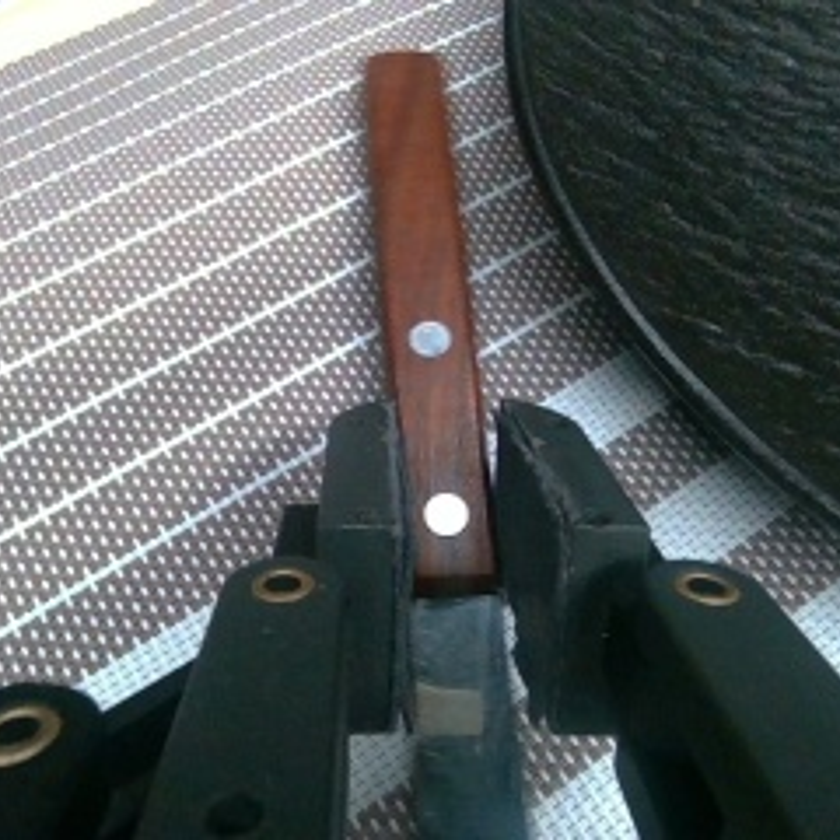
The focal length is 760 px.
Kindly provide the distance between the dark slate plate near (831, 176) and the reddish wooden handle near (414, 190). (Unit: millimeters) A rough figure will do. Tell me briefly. Estimated: 72 millimetres.
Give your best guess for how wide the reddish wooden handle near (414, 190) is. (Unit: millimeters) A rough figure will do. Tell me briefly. Approximately 11 millimetres.
